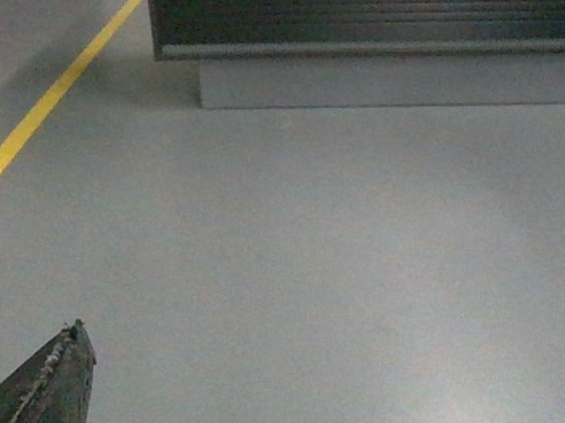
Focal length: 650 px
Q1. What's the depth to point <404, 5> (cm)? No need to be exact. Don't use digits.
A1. one hundred forty-one centimetres

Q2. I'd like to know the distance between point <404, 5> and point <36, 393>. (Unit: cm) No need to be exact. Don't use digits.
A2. one hundred forty-five centimetres

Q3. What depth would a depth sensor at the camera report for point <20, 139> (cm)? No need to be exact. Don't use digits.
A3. one hundred forty-seven centimetres

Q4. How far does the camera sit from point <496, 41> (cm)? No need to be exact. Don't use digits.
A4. one hundred forty-five centimetres

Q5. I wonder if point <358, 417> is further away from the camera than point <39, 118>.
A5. no

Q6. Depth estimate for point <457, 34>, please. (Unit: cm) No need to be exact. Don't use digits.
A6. one hundred forty-five centimetres

